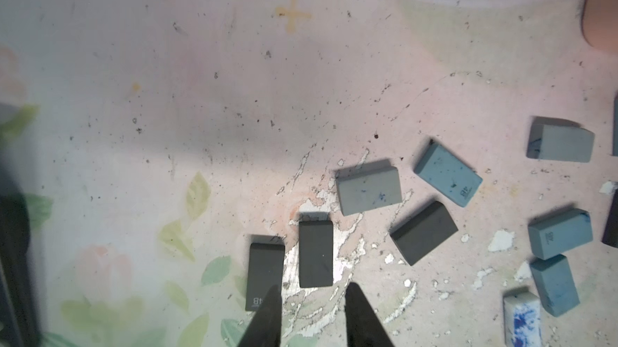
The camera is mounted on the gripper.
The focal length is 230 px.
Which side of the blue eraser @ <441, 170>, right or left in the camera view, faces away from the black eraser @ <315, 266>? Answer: right
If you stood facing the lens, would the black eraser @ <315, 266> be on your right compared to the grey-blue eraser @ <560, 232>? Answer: yes
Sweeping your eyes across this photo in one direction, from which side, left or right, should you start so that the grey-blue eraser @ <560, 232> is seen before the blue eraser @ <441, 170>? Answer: right
